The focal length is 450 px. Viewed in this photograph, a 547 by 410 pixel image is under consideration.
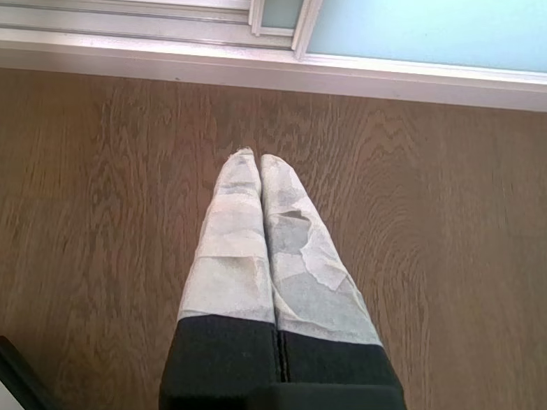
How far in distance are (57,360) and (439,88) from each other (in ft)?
2.311

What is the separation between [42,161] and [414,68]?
0.588 m

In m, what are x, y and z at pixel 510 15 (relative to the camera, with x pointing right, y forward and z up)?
(0.294, 0.595, 0.238)

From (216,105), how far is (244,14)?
0.148 m

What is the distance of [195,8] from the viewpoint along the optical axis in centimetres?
69.4

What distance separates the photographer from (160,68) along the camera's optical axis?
0.699 m

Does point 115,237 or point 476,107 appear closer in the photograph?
point 115,237

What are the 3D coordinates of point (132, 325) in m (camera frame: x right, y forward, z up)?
(-0.202, 0.624, -0.172)

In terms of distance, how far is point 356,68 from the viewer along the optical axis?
0.696m

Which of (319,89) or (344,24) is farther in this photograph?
(319,89)

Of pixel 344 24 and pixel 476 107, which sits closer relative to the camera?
pixel 344 24

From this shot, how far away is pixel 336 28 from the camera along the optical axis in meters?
0.617

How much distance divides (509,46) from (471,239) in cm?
28.3

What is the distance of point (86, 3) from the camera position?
66.8cm

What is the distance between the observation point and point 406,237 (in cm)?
71.6

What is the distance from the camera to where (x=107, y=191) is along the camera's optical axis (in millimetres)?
666

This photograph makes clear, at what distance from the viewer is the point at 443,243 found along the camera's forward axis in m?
0.724

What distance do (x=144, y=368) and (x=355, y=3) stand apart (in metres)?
0.558

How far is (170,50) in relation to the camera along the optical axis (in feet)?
2.197

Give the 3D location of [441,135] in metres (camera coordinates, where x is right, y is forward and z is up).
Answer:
(0.269, 0.765, 0.114)

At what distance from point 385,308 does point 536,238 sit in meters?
0.269
